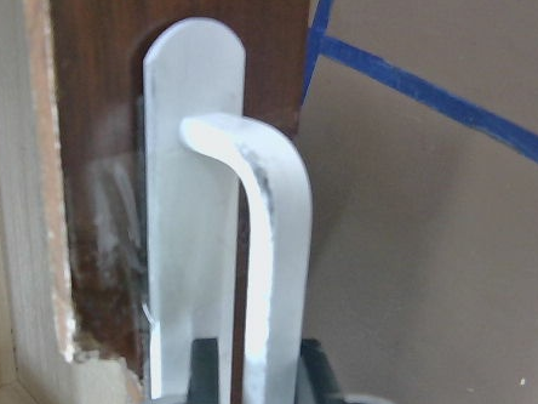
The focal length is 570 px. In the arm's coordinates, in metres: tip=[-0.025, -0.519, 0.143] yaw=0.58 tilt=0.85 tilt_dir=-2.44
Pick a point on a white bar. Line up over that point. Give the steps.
White bar: pixel (270, 306)
Going straight down, the gripper lands at: (491, 250)
Offset right in the picture ≈ 0.021 m (as if seen from straight overhead; perspective puts the point's pixel left of the landing spot)
Offset up in the picture ≈ 0.032 m (as if seen from straight overhead; perspective puts the point's pixel below the landing spot)
Picture right, in the arm's axes = (cos(yaw), sin(yaw)) = (cos(0.58), sin(0.58)) = (0.836, 0.548)
Picture up, in the arm's axes = (-sin(yaw), cos(yaw)) = (-0.548, 0.836)
Move = offset right × picture right + offset up × picture up = 0.021 × (0.836, 0.548) + 0.032 × (-0.548, 0.836) = (0.000, 0.038) m
New position = tip + move = (-0.025, -0.519) + (0.000, 0.038) = (-0.025, -0.481) m
Distance to move = √(0.000² + 0.038²) = 0.038 m
Lined up before the move (within 0.02 m)? 0.038 ≥ 0.02, so no
